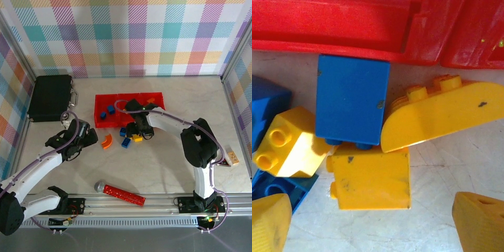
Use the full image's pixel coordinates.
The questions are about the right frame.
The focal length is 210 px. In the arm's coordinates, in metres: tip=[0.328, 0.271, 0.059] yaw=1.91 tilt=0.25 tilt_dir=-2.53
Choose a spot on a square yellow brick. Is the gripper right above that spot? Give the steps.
Square yellow brick: pixel (371, 178)
Going straight down, the gripper lands at: (373, 190)
Error right in the image ≈ -0.001 m
Error up in the image ≈ 0.007 m
Image right, in the arm's axes = (cos(yaw), sin(yaw)) = (cos(1.91), sin(1.91)) = (-0.333, 0.943)
Image up, in the arm's axes = (-sin(yaw), cos(yaw)) = (-0.943, -0.333)
Move = error right × image right + error up × image up = -0.001 × (-0.333, 0.943) + 0.007 × (-0.943, -0.333) = (-0.006, -0.003) m
Target = tip + move = (0.328, 0.271) + (-0.006, -0.003) = (0.322, 0.268) m
Distance to move = √((-0.006)² + (-0.003)²) = 0.007 m
Lined up (within 0.02 m)? 0.007 < 0.02, so yes
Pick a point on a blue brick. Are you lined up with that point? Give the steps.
Blue brick: pixel (352, 100)
Going straight down, the gripper lands at: (373, 190)
Error right in the image ≈ -0.008 m
Error up in the image ≈ 0.046 m
Image right, in the arm's axes = (cos(yaw), sin(yaw)) = (cos(1.91), sin(1.91)) = (-0.333, 0.943)
Image up, in the arm's axes = (-sin(yaw), cos(yaw)) = (-0.943, -0.333)
Move = error right × image right + error up × image up = -0.008 × (-0.333, 0.943) + 0.046 × (-0.943, -0.333) = (-0.041, -0.023) m
Target = tip + move = (0.328, 0.271) + (-0.041, -0.023) = (0.287, 0.248) m
Distance to move = √((-0.041)² + (-0.023)²) = 0.047 m
Lined up (within 0.02 m)? 0.047 ≥ 0.02, so no
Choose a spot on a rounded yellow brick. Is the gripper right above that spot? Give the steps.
Rounded yellow brick: pixel (449, 113)
Going straight down, the gripper lands at: (373, 190)
Error right in the image ≈ 0.035 m
Error up in the image ≈ 0.040 m
Image right, in the arm's axes = (cos(yaw), sin(yaw)) = (cos(1.91), sin(1.91)) = (-0.333, 0.943)
Image up, in the arm's axes = (-sin(yaw), cos(yaw)) = (-0.943, -0.333)
Move = error right × image right + error up × image up = 0.035 × (-0.333, 0.943) + 0.040 × (-0.943, -0.333) = (-0.049, 0.020) m
Target = tip + move = (0.328, 0.271) + (-0.049, 0.020) = (0.279, 0.291) m
Distance to move = √((-0.049)² + 0.020²) = 0.053 m
Lined up (within 0.02 m)? 0.053 ≥ 0.02, so no
